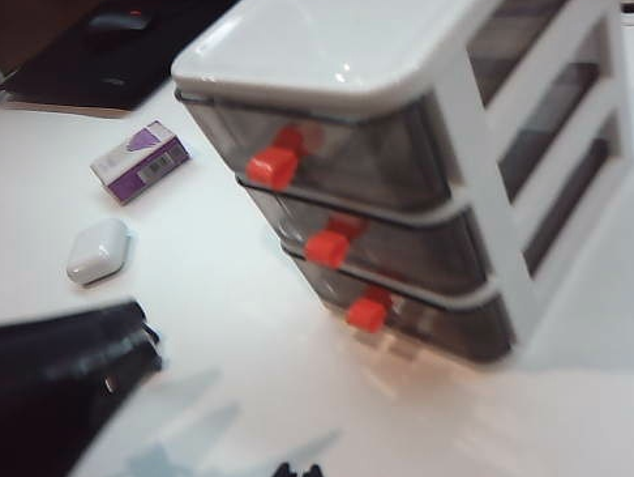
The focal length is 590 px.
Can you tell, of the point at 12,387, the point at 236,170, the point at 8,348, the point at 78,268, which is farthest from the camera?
the point at 78,268

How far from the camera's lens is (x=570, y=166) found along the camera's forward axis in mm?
270

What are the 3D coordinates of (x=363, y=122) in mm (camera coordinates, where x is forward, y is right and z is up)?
(189, 15, 37)

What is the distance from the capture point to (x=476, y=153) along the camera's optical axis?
21.0 centimetres

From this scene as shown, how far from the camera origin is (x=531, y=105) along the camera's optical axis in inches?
9.15

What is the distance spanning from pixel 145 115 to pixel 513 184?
50.9 centimetres

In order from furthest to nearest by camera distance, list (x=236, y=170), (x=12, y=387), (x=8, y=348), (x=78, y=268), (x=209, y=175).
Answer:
(x=209, y=175), (x=78, y=268), (x=236, y=170), (x=8, y=348), (x=12, y=387)

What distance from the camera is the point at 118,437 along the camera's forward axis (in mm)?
348

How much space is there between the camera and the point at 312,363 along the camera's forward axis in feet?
1.066

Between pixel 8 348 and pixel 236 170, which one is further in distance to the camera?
pixel 236 170

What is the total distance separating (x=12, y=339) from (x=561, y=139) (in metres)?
0.244

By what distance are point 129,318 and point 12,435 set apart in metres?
0.060

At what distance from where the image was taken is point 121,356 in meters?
0.210

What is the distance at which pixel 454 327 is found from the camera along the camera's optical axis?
25.8cm

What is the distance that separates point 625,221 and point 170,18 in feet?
2.232

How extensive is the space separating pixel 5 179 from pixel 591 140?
0.642 metres

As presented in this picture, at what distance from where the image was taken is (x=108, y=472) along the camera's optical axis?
332mm

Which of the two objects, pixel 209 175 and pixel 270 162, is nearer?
pixel 270 162

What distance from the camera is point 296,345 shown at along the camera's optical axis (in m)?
0.339

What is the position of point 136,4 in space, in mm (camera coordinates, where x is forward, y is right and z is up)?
(922, -268, 348)

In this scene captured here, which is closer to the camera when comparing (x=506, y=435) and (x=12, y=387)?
(x=12, y=387)

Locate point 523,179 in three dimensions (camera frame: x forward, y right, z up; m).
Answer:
(0.260, 0.092, 0.026)

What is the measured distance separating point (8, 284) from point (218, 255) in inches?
8.52
